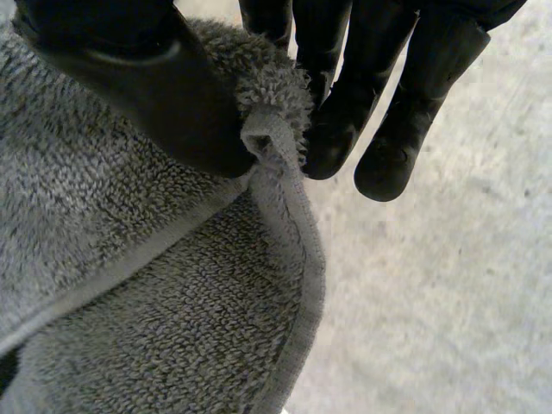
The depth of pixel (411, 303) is 0.617m.
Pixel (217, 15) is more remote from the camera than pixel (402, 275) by 0.212m.
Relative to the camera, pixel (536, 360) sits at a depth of 0.549m.
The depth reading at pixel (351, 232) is 0.667m.
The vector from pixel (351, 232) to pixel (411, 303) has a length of 0.168m.
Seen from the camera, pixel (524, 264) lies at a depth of 0.570m.
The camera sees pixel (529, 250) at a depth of 0.571m.
